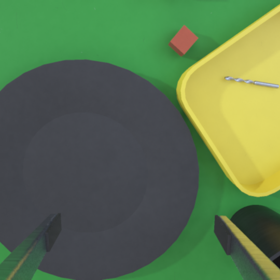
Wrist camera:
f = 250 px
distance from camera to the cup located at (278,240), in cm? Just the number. 19.6
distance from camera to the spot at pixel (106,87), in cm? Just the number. 23.1
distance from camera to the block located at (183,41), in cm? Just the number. 22.2
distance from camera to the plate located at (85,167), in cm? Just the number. 25.4
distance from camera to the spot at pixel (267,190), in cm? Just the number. 24.3
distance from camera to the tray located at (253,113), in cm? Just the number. 24.8
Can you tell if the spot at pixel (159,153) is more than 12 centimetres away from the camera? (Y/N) Y
